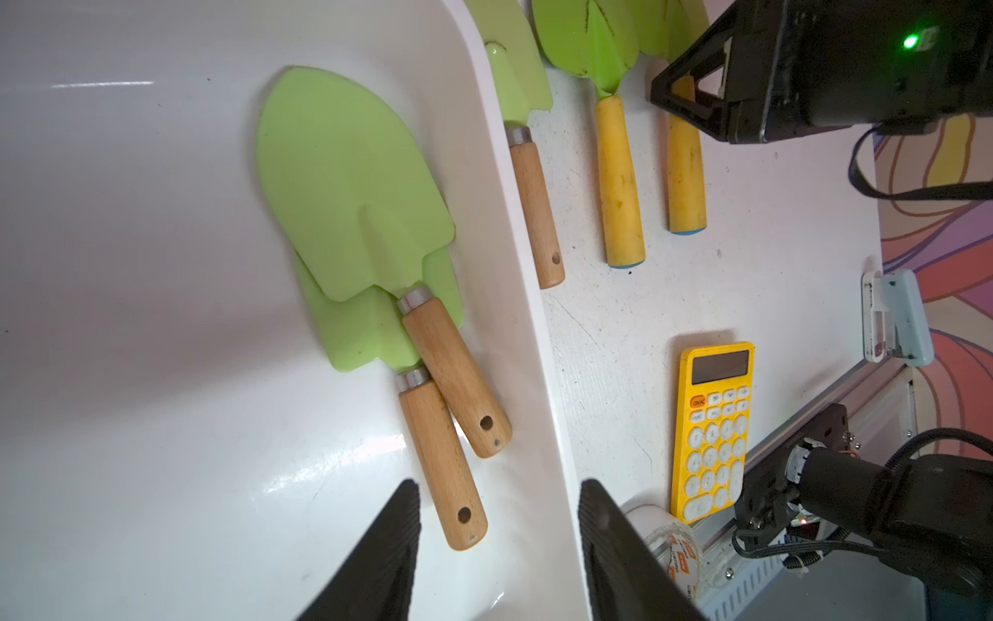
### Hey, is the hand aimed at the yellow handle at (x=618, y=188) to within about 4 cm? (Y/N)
N

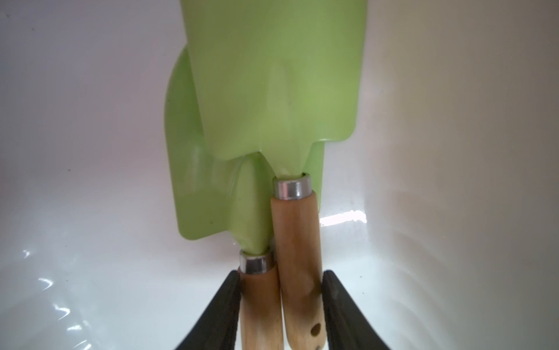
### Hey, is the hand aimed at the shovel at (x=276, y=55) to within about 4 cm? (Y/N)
N

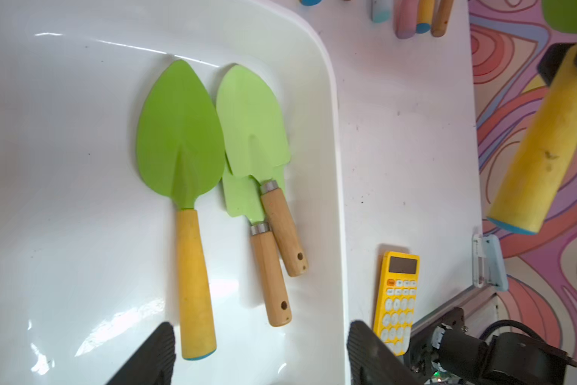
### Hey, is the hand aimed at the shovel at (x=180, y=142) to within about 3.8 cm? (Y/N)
N

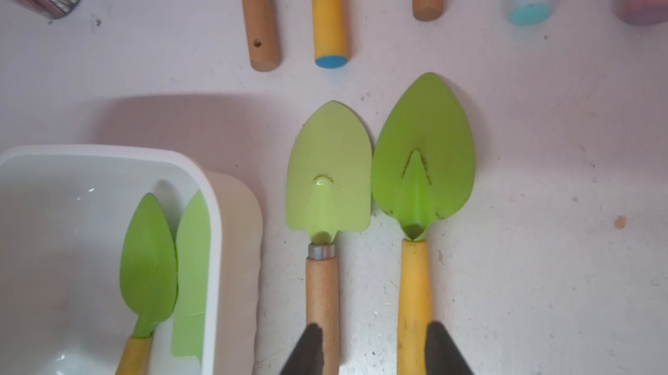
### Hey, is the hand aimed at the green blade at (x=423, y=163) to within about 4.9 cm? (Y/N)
Y

